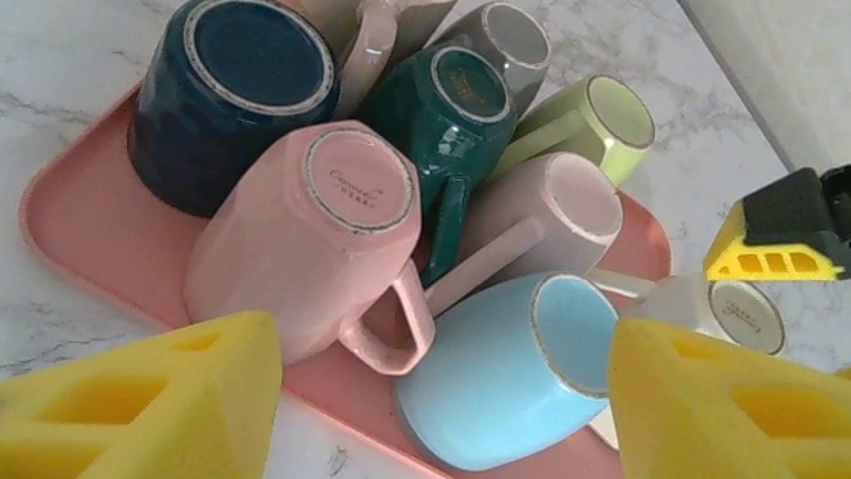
After applying np.flipud to the image, which would appear lower, the pink mug at pixel (311,239) or the handle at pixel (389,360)? The pink mug
Once the picture is rotated 180 degrees, which would have the larger top-origin y pixel value, the handle or the pink mug at pixel (311,239)? The pink mug
